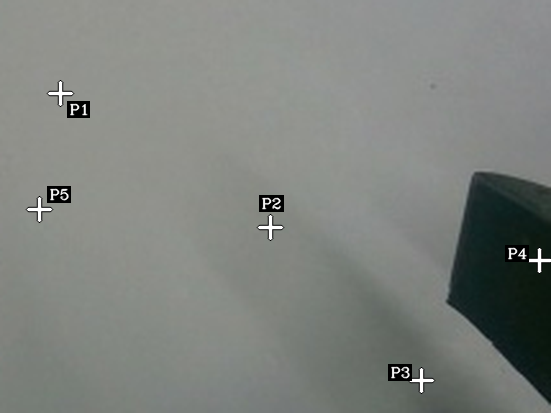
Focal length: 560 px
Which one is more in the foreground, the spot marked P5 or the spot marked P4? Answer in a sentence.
Between the spot marked P5 and the spot marked P4, the one closer to the camera is the spot marked P4.
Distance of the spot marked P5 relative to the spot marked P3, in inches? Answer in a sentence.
The actual distance between the spot marked P3 and the spot marked P5 is close to 4.8 inches.
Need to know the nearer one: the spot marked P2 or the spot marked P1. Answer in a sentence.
Out of the spot marked P2 and the spot marked P1, closest to the camera is the spot marked P2.
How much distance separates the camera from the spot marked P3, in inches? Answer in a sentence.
The spot marked P3 lies at roughly 5.2 inches from the camera.
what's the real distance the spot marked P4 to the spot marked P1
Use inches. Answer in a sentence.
Taking depth into account, the spot marked P4 and the spot marked P1 are 6.4 inches apart.
